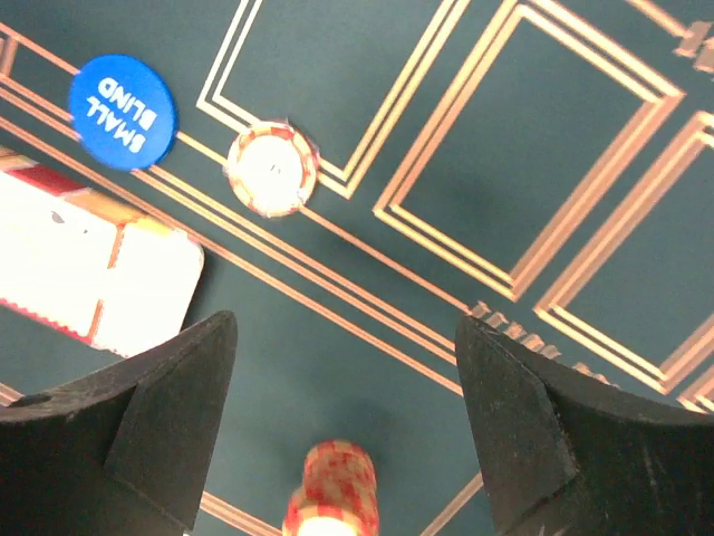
Q1. i wonder if the single red chip is wider than 0.74 inches
Yes or no?
A1. yes

Q2. Distance of the single red chip from the lens?
A2. 7.6 inches

